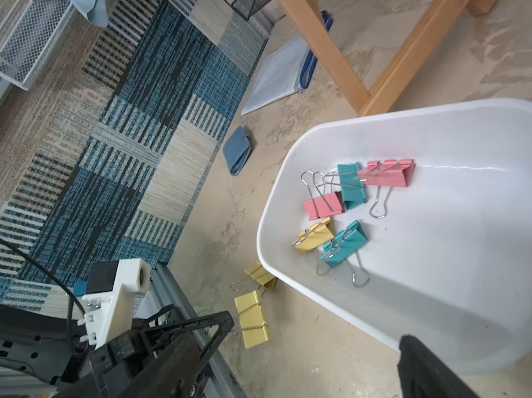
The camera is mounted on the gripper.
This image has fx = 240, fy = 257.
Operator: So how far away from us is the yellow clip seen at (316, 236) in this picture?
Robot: 0.292 m
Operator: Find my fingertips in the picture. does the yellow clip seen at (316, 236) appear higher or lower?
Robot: higher
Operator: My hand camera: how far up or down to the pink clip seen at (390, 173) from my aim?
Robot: 0.012 m up
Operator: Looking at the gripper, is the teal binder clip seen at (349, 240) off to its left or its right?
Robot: right
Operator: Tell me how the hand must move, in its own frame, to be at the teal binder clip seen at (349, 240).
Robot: 0.055 m right, then 0.051 m down, then 0.157 m forward
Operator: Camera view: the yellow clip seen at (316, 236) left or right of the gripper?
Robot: right
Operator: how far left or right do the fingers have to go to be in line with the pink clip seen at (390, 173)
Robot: 0.094 m right
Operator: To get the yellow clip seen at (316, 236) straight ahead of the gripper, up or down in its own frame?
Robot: down
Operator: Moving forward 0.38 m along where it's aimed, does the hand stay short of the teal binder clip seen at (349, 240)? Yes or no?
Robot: no
